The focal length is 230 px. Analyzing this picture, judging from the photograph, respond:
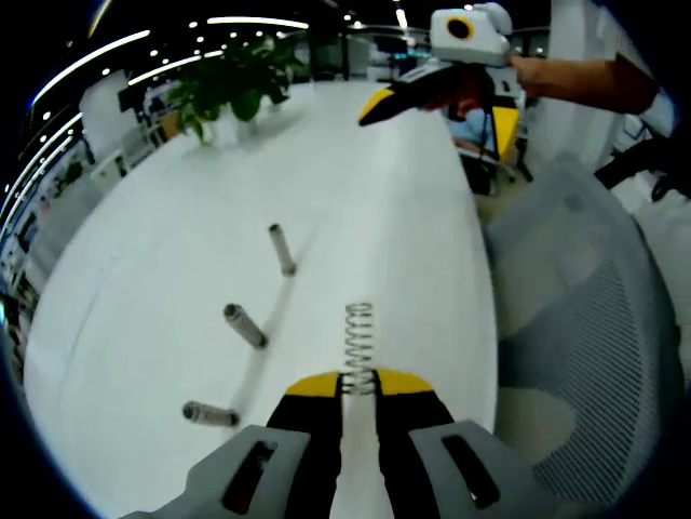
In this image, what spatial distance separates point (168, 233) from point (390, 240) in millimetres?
337

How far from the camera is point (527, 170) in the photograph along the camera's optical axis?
6.018ft

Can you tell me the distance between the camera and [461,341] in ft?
0.586

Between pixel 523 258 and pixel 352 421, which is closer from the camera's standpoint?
pixel 352 421

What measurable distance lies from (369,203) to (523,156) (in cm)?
266.2

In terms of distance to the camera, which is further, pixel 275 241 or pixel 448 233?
pixel 448 233

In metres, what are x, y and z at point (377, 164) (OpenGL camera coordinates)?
(0.042, 0.172, -0.369)

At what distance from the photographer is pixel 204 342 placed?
17.8 cm

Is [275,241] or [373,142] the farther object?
[373,142]

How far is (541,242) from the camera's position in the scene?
18.7 centimetres

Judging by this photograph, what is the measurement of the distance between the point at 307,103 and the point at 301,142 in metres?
0.508

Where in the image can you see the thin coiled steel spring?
(360,337)

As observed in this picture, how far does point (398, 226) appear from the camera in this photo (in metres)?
0.269

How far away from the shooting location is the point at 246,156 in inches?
16.75

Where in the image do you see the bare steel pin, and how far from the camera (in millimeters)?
(281,248), 200 millimeters

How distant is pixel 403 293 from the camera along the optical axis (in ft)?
0.693

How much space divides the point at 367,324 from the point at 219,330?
14.0cm

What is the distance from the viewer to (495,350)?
170mm

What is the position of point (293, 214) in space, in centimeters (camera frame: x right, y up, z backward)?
(-7.8, 6.5, -28.7)
